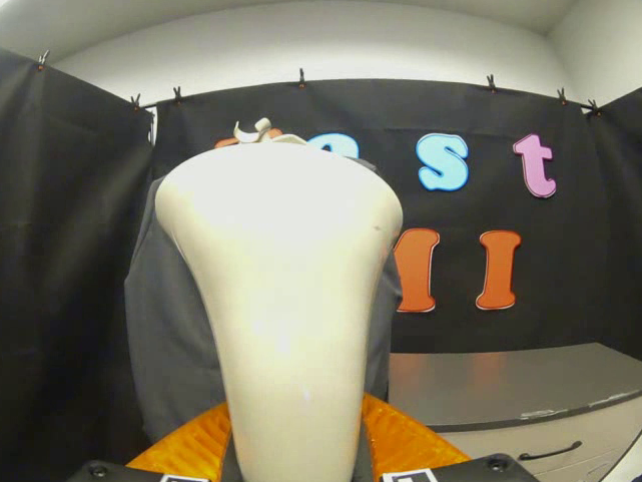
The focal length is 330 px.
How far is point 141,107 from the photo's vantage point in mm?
1271

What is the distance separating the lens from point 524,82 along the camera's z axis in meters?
1.412

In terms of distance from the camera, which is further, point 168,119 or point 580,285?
point 168,119

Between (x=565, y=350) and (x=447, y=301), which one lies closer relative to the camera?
(x=565, y=350)

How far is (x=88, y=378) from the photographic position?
0.733 metres

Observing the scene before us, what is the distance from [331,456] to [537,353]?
70.1 centimetres

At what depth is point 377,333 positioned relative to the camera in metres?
0.418

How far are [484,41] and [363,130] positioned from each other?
1.313 m

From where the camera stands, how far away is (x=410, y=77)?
118.9 cm

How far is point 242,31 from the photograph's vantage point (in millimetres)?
1657

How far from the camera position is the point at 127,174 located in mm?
1131

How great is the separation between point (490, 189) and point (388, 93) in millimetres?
579

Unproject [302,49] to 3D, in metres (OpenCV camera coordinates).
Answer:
(-0.082, -1.271, 1.588)

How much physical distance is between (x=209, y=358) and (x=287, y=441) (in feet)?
1.339

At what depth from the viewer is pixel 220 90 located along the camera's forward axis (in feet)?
4.201

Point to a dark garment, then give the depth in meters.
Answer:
(165,328), 0.439 meters

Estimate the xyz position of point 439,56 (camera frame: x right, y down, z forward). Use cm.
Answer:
(68.0, -120.0, 148.8)

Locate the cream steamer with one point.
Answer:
[290, 308]

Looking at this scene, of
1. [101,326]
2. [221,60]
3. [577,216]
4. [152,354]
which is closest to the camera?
[152,354]
